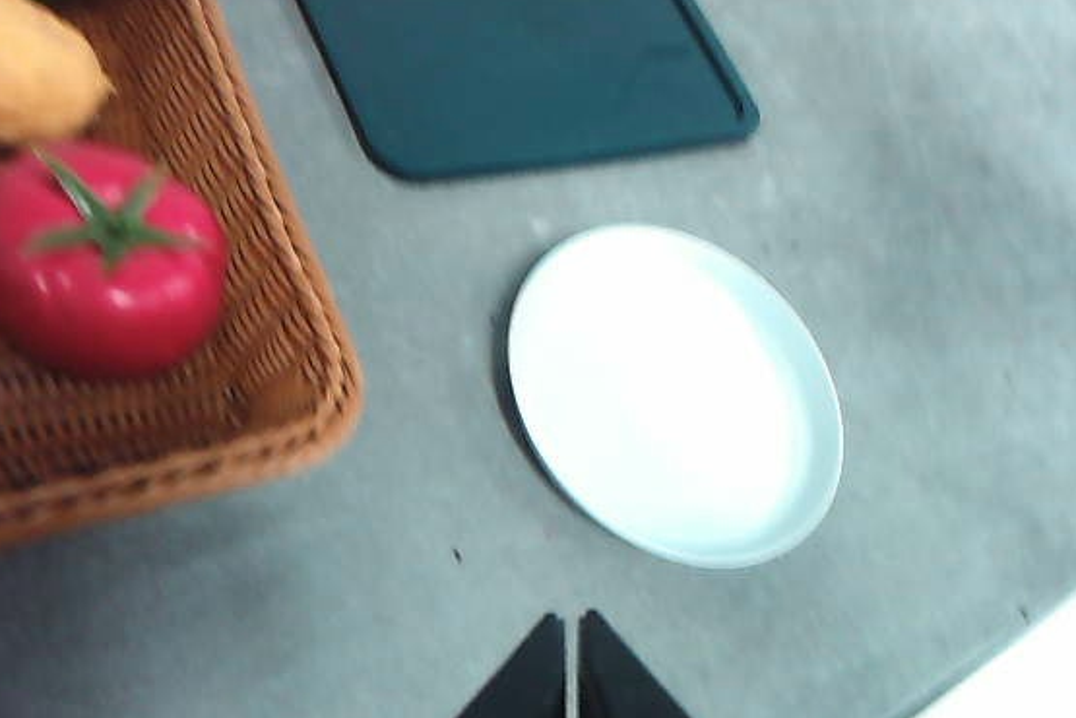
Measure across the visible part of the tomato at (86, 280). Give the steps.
Physical span ≈ 7.4 cm
Edges: (39, 360), (153, 170)
Apparent span = sqrt((153 - 39)^2 + (360 - 170)^2) = 222 px
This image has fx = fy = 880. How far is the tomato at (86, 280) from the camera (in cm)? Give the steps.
Depth = focal length * physical span / apparent span = 880 * 7.4 / 222 = 29.3 cm
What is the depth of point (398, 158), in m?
0.440
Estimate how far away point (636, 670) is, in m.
0.103
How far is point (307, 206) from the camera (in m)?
0.415
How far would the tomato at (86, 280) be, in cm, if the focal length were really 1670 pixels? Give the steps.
Depth = focal length * physical span / apparent span = 1670 * 7.4 / 222 = 55.7 cm
